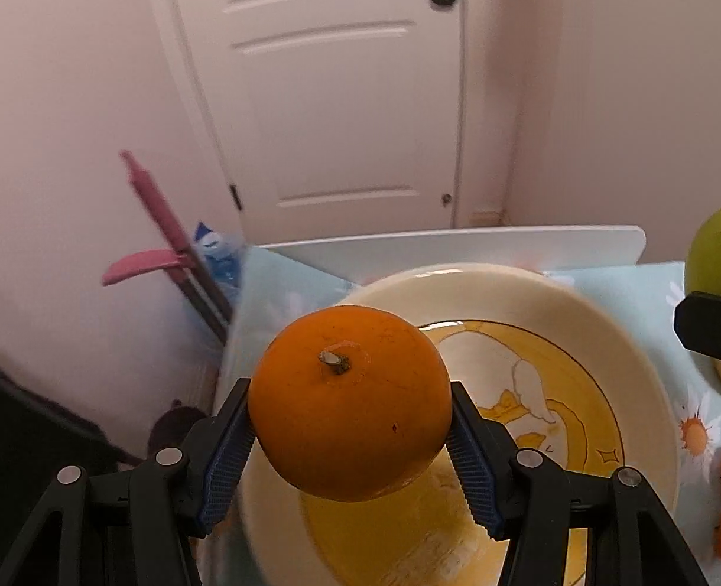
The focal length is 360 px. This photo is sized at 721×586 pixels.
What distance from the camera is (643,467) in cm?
12.0

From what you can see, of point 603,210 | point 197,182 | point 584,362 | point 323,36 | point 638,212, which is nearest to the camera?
point 584,362

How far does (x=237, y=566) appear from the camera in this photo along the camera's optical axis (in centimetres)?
11.4

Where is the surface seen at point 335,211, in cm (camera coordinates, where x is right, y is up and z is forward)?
(-8.5, 27.8, 122.4)

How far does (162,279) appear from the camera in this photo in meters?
0.752

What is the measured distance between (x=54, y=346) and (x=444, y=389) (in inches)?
23.20

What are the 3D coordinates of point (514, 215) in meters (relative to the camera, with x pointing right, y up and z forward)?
(0.537, 0.270, 1.174)

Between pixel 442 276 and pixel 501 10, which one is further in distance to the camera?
pixel 501 10

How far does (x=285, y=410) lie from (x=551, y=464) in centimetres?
7.0

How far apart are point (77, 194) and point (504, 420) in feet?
2.279

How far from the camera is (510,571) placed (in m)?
0.045

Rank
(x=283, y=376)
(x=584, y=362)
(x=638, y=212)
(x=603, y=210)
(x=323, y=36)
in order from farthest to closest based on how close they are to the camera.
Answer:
(x=323, y=36) → (x=603, y=210) → (x=638, y=212) → (x=584, y=362) → (x=283, y=376)

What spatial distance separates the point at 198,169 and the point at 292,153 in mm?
286

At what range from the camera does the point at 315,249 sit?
0.681 feet

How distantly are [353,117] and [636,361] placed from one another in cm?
98.8

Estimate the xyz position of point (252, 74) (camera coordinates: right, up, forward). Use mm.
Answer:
(-290, 594, 831)

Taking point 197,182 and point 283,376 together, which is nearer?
point 283,376

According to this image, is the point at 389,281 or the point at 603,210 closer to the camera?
the point at 389,281

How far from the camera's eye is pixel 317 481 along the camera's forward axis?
90 mm

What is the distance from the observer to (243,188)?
1.119 metres

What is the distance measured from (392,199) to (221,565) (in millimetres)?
1190

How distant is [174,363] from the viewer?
0.762m

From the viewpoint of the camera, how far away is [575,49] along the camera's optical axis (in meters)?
0.547
